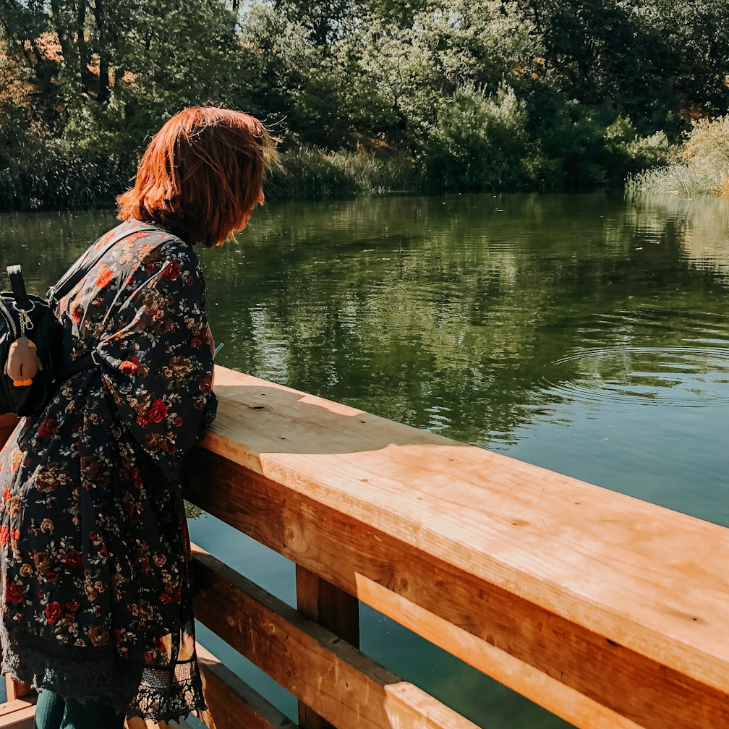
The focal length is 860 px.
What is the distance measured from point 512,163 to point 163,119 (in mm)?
13483

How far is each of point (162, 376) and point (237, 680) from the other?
69 centimetres

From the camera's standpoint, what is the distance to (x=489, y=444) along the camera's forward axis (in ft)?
18.2

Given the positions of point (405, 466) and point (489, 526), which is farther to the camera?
point (405, 466)

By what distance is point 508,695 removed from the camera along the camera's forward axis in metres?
3.09

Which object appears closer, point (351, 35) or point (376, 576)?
point (376, 576)

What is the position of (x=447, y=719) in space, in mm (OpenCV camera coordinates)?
(113, 483, 1175)

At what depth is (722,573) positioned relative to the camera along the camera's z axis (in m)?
0.87

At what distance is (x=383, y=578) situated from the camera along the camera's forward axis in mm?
1208

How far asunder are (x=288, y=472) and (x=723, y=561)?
2.13 ft

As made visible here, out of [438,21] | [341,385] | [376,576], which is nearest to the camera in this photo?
[376,576]

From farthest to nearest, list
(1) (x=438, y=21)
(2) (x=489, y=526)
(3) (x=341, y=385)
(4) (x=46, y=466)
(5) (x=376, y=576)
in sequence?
(1) (x=438, y=21) → (3) (x=341, y=385) → (4) (x=46, y=466) → (5) (x=376, y=576) → (2) (x=489, y=526)

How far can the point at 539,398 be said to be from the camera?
6571 mm

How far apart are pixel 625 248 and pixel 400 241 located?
412cm

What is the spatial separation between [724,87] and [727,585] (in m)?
49.4

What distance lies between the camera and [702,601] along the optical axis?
827mm

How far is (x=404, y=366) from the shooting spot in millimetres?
7570

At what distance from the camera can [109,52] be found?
96.7 ft

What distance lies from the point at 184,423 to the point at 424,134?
111 ft

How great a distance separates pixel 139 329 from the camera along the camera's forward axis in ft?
4.82

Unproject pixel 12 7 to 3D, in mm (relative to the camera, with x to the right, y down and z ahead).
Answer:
(-11513, -11678, 27901)

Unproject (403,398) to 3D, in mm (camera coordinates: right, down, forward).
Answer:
(307, 261, 6681)

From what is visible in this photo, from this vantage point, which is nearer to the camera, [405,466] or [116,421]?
[405,466]
